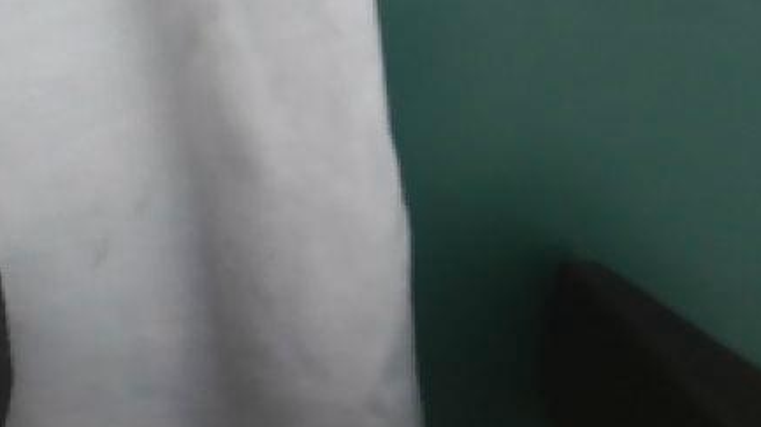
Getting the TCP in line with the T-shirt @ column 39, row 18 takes 3.2cm to the left and 4.1cm up.
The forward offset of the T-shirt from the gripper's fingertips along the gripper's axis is 1.4cm.
